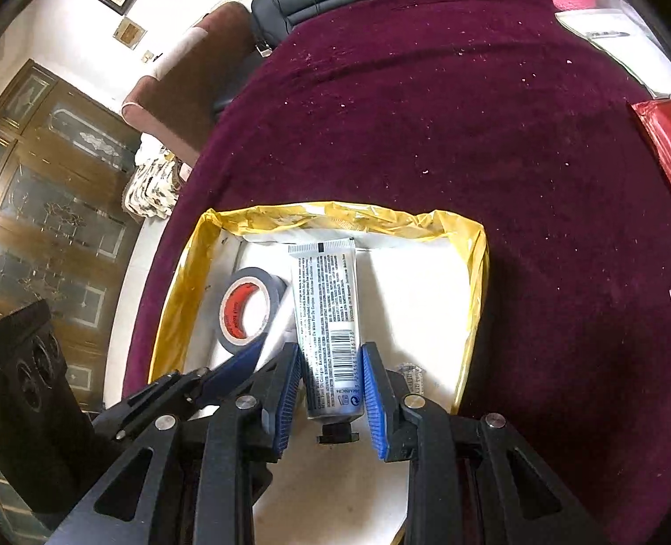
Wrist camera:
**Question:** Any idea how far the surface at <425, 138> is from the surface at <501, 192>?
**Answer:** 6.8 cm.

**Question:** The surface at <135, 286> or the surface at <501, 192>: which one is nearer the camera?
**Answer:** The surface at <501, 192>.

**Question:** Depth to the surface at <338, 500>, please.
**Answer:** 11.5 cm.

